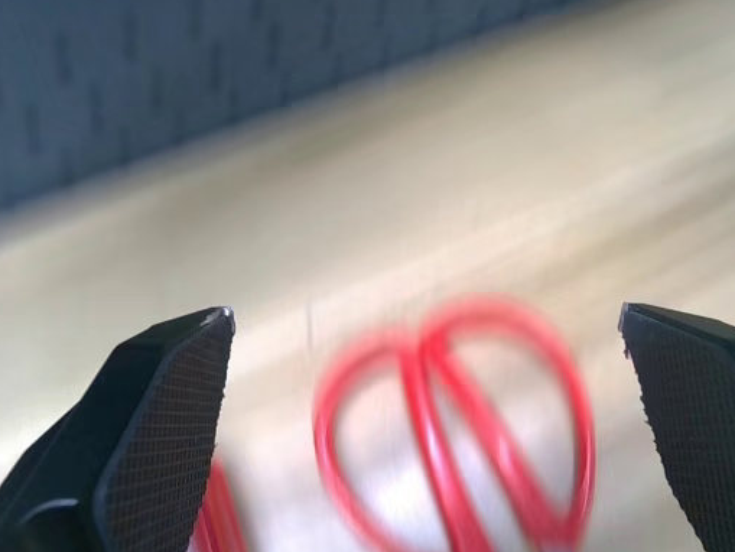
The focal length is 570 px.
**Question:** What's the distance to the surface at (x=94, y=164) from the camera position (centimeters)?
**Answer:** 24.1cm.

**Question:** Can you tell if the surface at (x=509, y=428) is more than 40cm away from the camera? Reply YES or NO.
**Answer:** NO

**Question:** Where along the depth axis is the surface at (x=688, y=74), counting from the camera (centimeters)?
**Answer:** Around 25.7cm.

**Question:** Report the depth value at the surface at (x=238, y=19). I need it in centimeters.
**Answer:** The depth is 21.4cm.

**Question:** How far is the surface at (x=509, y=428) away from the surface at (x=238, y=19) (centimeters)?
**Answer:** Looks like 17.8cm.

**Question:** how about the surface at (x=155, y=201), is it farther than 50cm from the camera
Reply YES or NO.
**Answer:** NO

